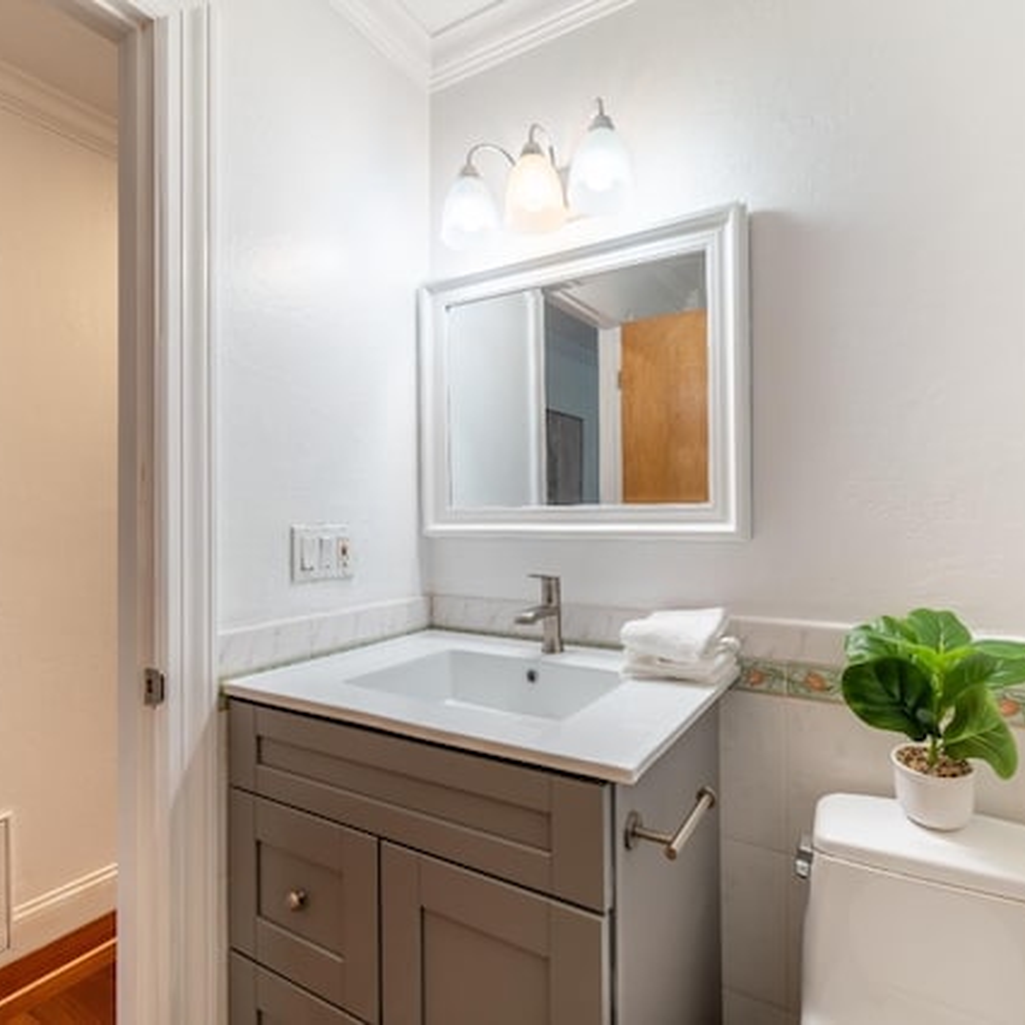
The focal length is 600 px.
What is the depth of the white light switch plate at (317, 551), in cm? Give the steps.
Opposite edges: (289, 554), (352, 554)
Physical size ≈ 13.5 cm
Size in the image = 352 − 289 = 63 px
Depth = focal length × physical size / size in the image = 600 × 13.5 / 63 = 128.6 cm
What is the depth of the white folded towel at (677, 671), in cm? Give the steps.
Opposite edges: (624, 671), (740, 654)
Physical size ≈ 21.6 cm
Size in the image = √((740 − 624)² + (671 − 654)²) = 117 px
Depth = focal length × physical size / size in the image = 600 × 21.6 / 117 = 110.8 cm
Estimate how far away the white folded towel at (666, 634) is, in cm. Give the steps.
Opposite edges: (619, 638), (724, 632)
Physical size ≈ 19.2 cm
Size in the image = √((724 − 619)² + (638 − 632)²) = 105 px
Depth = focal length × physical size / size in the image = 600 × 19.2 / 105 = 109.7 cm
